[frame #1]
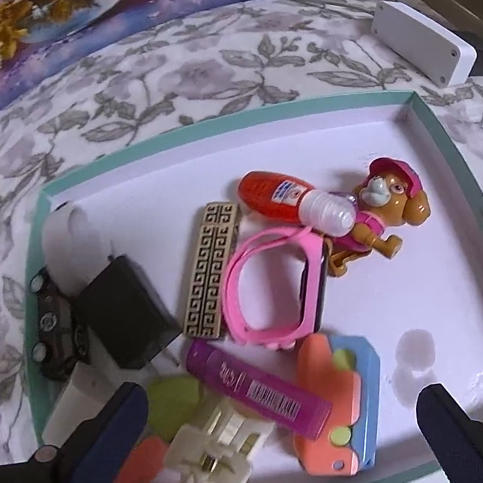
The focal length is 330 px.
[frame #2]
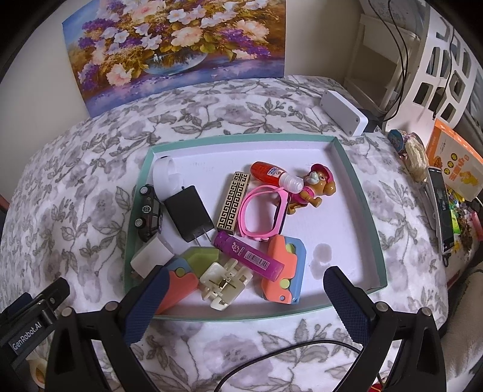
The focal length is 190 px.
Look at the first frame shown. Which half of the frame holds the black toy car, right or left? left
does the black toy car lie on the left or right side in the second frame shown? left
